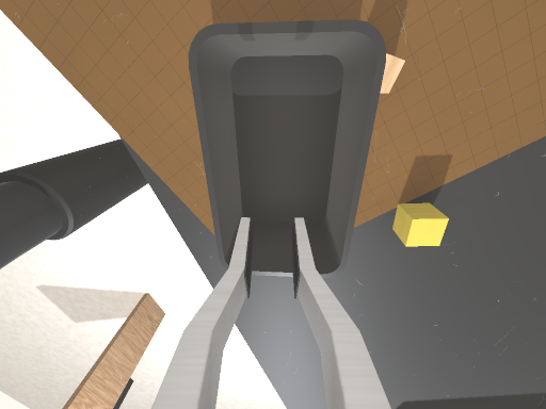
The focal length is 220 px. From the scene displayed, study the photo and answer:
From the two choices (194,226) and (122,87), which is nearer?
(122,87)

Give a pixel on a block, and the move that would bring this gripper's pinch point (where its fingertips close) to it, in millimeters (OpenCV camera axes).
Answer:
(419,224), offset (141, 5, 92)

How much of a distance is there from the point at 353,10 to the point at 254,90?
0.094 m

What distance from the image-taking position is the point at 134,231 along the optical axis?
4.814 feet

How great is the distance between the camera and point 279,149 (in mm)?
214

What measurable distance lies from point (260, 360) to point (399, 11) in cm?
50.1

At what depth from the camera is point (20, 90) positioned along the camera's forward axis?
1099 mm

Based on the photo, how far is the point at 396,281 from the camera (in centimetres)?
28.7

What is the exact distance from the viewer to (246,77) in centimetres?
18.8

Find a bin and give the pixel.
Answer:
(286, 132)

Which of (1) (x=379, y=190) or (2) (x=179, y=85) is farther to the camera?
(1) (x=379, y=190)

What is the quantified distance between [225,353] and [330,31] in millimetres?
2511

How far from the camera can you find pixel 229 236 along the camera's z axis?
197 millimetres

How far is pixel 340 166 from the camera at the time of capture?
7.22 inches

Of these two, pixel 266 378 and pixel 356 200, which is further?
pixel 266 378

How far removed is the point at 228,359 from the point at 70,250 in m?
1.651

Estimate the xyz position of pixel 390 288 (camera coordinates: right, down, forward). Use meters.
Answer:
(0.158, 0.113, 0.293)

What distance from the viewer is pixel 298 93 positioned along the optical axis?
0.625 feet

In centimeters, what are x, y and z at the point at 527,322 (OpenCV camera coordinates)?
(35.6, 16.5, 30.5)
